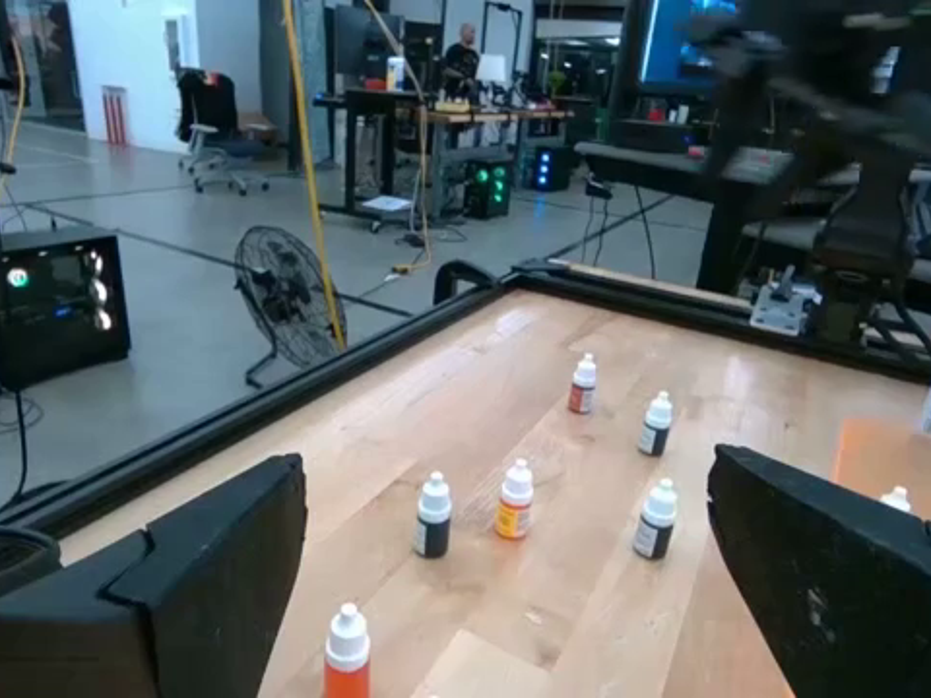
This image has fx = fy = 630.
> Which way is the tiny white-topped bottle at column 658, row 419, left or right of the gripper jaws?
right
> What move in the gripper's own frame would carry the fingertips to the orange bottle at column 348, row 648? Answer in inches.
2.0in to the left; 5.6in down; 4.0in forward
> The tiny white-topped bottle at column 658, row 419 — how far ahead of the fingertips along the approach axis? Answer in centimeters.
~32.0cm
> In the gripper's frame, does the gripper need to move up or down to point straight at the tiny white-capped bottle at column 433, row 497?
down
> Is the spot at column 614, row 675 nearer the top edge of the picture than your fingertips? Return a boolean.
false
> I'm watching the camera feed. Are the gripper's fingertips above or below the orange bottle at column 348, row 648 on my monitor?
above
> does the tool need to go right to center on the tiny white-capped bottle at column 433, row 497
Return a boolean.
false
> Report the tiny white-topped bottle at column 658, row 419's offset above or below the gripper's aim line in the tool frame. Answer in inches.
5.7in down
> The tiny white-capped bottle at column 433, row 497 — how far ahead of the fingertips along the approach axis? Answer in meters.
~0.197m
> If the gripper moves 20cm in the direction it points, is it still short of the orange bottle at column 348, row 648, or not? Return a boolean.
false
